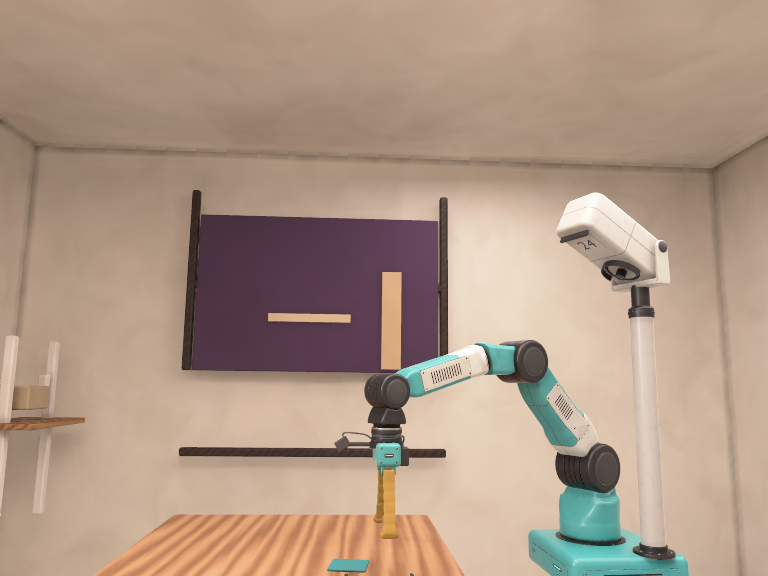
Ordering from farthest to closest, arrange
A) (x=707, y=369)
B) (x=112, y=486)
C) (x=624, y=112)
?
(x=707, y=369) > (x=112, y=486) > (x=624, y=112)

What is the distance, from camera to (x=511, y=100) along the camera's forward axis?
3.26 meters

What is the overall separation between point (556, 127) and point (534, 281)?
99.4 centimetres

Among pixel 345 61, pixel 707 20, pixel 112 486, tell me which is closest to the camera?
pixel 707 20

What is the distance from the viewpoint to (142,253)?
391.1 centimetres

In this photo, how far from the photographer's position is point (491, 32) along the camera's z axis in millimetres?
2635

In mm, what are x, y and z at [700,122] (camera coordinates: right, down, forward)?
(1794, -938, 3498)

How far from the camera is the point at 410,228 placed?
12.753ft

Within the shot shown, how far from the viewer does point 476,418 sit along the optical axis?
3.87 metres

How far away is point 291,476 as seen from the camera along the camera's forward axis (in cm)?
375.4

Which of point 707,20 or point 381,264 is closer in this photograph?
point 707,20

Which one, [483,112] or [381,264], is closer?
[483,112]

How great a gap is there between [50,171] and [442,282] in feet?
8.55

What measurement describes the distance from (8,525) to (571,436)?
355.9 cm

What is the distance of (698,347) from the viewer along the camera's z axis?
4.02 meters

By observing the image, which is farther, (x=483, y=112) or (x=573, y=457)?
(x=483, y=112)

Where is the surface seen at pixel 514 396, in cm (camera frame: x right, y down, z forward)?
(82.6, 68.7, 390.6)

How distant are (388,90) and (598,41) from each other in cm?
103.0

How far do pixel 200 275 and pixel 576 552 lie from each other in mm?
2914

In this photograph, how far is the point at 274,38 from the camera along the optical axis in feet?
8.86

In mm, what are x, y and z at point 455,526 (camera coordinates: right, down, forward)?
(436, 1455, 3764)

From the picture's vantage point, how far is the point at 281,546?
1.64 meters

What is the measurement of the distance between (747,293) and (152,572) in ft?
12.25
